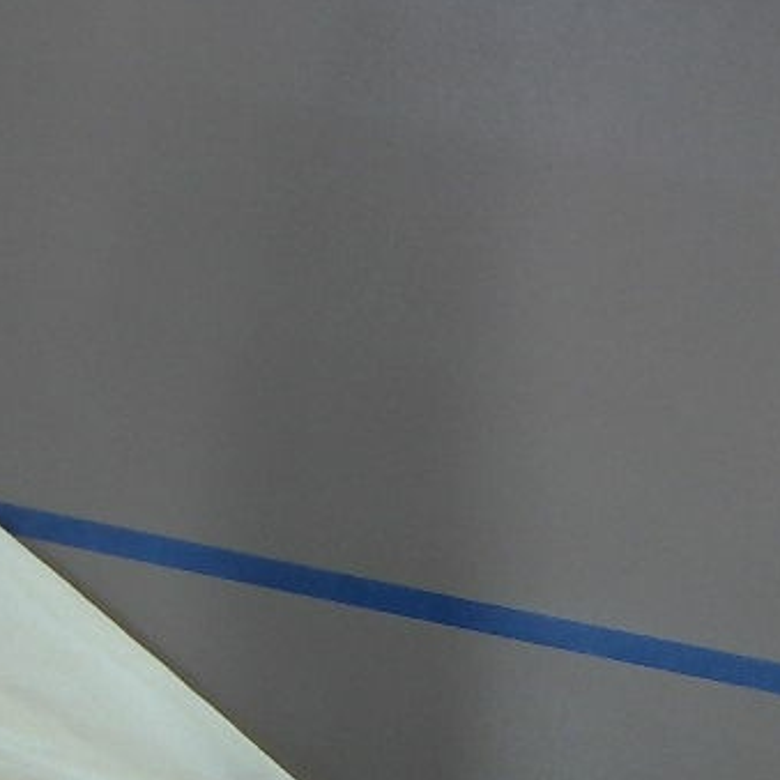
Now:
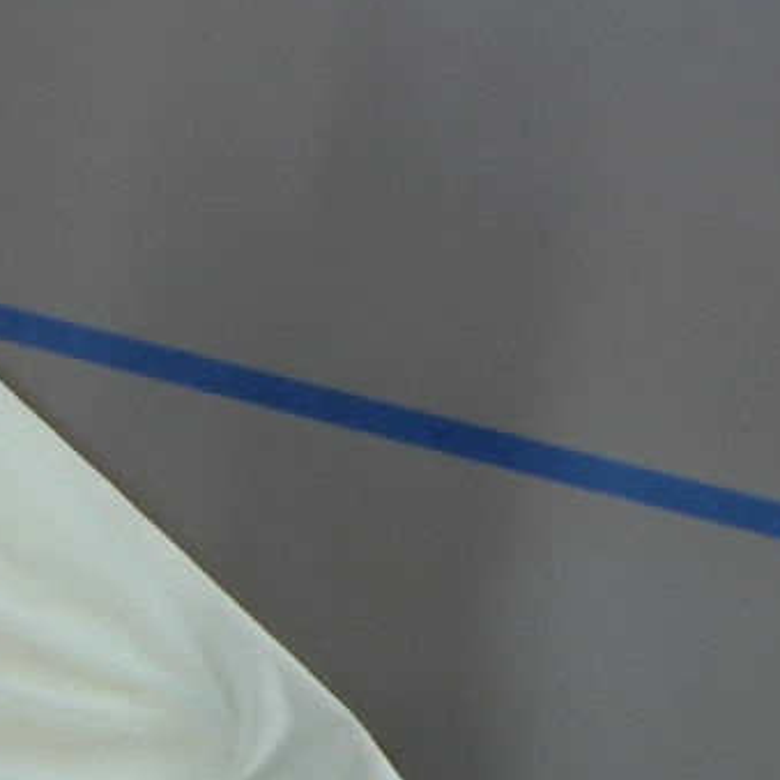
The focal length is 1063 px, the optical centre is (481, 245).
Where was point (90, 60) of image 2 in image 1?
[130, 306]
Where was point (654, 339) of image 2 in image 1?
[611, 519]
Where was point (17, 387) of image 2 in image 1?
[79, 585]
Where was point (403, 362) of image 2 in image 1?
[404, 548]
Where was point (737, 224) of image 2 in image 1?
[675, 419]
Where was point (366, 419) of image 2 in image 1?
[375, 598]
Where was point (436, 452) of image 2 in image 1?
[434, 623]
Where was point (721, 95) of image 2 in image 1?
[655, 312]
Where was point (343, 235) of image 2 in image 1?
[348, 444]
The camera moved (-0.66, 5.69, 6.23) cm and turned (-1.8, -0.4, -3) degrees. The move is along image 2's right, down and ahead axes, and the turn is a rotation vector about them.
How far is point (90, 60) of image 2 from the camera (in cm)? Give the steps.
In image 1: (130, 306)
Lens distortion: small
With the camera's turn undone = (130, 306) rotated by (1.8, 0.4, 3) degrees = (137, 254)
Shift in y = 254 − 60 = 194 px
Pixels from centre = 254 − 245 = 9 px
Depth = (focal length × move down − pixels from centre × move ahead) ÷ shift = (1063 × 5.69 − 9 × 6.23) ÷ 194 = (6048.47 − 56.07) ÷ 194 = 5992.4 ÷ 194 = 30.9 cm
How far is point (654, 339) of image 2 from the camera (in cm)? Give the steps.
In image 1: (611, 519)
Lens distortion: small
With the camera's turn undone = (611, 519) rotated by (1.8, 0.4, 3) degrees = (604, 490)
Shift in y = 490 − 339 = 151 px
Pixels from centre = 490 − 245 = 245 px
Depth = (focal length × move down − pixels from centre × move ahead) ÷ shift = (1063 × 5.69 − 245 × 6.23) ÷ 151 = (6048.47 − 1526.35) ÷ 151 = 4522.12 ÷ 151 = 29.9 cm
